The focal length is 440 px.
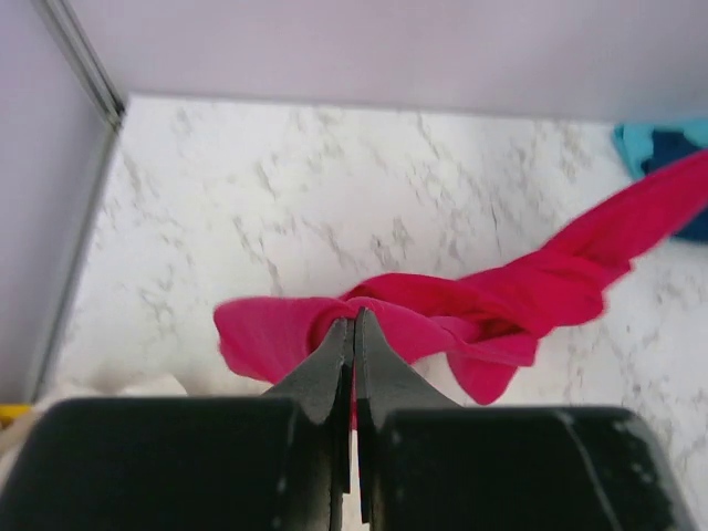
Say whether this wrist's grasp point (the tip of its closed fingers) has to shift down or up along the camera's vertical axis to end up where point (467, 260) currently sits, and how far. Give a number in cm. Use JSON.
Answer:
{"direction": "up", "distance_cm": 2.9}

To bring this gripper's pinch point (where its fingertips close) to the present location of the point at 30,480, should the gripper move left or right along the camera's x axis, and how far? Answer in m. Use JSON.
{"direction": "left", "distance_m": 0.022}

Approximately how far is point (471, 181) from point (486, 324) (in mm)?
459

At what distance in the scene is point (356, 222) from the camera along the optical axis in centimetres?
64.7

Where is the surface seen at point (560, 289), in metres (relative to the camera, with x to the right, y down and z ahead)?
(0.127, 0.014, 0.274)

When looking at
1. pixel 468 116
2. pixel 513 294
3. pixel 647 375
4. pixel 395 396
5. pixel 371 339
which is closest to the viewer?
pixel 395 396

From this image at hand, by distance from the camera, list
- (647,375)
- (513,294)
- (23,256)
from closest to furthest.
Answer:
1. (513,294)
2. (23,256)
3. (647,375)

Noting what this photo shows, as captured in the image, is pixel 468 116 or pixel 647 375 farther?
pixel 468 116

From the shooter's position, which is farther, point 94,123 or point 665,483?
point 94,123

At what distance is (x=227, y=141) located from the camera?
2.252ft

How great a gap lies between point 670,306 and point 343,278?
490mm

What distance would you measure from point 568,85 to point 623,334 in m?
0.410

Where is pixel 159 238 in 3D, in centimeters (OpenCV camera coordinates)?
(-28.1, -4.0, 60.5)

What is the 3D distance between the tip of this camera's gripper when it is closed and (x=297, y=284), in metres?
0.455

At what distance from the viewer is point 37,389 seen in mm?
520

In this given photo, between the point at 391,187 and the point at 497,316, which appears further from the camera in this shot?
the point at 391,187

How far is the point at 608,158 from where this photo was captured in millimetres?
753

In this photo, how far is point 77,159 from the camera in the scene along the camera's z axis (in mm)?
644

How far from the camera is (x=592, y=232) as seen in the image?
0.895 feet

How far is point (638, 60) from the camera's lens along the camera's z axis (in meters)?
0.668

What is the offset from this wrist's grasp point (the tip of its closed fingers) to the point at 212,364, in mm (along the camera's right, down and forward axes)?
(-183, 103, 390)

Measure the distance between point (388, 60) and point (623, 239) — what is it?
50.9 cm

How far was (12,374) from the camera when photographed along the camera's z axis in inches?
20.29

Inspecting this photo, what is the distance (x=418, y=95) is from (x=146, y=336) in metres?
0.557

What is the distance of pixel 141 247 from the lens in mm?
596

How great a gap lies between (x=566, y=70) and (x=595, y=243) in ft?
1.769

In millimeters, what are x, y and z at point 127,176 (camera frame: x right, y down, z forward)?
(-347, -135, 641)
